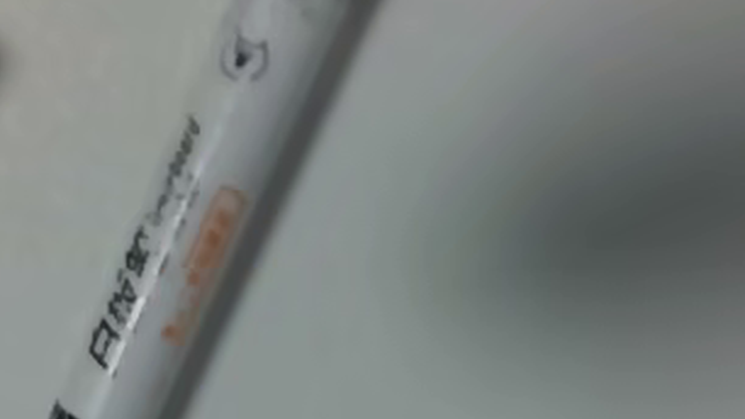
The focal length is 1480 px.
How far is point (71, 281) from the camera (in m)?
0.225
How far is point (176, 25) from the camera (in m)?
0.212
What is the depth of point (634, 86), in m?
0.213
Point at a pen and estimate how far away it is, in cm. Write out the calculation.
Position in the image: (154, 325)
Opposite edges: (100, 314), (189, 352)
Size in pixels = √((189 - 100)² + (352 - 314)²) = 97 px
Actual size ≈ 1.4 cm
Depth = focal length · actual size / size in pixels = 1480 · 1.4 / 97 = 21.4 cm
